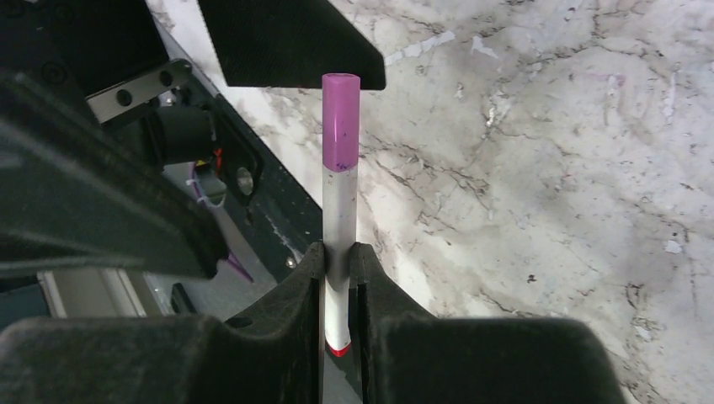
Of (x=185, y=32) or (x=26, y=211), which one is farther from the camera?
(x=185, y=32)

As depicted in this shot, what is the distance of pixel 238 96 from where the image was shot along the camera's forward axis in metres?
0.375

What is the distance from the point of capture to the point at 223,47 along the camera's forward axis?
0.148m

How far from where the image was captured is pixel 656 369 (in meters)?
0.172

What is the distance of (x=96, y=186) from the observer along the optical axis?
0.189ft

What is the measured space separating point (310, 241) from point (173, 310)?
1.634 ft

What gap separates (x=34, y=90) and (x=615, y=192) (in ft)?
0.668

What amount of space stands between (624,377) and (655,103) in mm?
134

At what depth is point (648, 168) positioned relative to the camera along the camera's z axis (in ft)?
0.515

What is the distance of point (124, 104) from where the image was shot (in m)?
0.138

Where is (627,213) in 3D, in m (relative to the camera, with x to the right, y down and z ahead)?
(0.123, 0.004, 0.166)

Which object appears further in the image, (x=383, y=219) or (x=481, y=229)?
(x=383, y=219)

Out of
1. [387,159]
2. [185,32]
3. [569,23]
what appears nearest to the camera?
[569,23]

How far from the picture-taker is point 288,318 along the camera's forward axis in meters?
0.073

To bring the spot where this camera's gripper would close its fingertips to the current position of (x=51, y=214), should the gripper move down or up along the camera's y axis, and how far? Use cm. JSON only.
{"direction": "up", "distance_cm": 1.7}

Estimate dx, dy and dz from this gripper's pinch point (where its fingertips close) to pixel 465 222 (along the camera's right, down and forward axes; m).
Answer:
(0.072, -0.007, 0.077)

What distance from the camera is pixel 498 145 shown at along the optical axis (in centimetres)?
20.1

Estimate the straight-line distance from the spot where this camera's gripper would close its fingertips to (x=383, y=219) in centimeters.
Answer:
12.7

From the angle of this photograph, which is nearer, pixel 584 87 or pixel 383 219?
pixel 584 87

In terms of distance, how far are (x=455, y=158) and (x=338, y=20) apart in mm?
123

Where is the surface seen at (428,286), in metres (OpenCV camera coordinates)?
(0.049, 0.058, 0.259)

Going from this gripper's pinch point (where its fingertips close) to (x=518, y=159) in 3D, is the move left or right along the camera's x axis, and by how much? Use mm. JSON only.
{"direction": "right", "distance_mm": 92}

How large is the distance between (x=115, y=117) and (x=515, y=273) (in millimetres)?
210

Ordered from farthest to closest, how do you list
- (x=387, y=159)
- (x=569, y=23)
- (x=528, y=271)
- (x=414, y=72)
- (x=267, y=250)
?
(x=267, y=250), (x=387, y=159), (x=414, y=72), (x=528, y=271), (x=569, y=23)

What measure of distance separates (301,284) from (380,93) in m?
0.183

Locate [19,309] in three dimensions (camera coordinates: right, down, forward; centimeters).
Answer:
(-159.4, 49.2, 169.4)

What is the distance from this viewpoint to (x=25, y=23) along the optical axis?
102 mm
